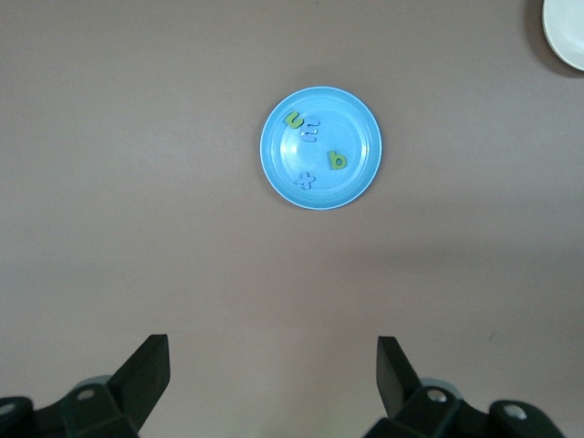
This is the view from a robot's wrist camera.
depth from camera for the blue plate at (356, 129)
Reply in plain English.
The blue plate at (356, 129) is at a depth of 590 mm.
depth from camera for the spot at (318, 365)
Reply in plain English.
The spot at (318, 365) is at a depth of 664 mm.
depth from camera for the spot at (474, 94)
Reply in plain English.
The spot at (474, 94) is at a depth of 582 mm.
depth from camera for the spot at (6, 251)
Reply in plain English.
The spot at (6, 251) is at a depth of 655 mm.
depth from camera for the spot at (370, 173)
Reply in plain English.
The spot at (370, 173) is at a depth of 586 mm.
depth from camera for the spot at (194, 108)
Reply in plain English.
The spot at (194, 108) is at a depth of 604 mm.
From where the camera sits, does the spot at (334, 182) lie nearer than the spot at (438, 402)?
No
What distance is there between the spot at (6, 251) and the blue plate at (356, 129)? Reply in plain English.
The segment joining the spot at (6, 251) and the blue plate at (356, 129) has a length of 678 mm.
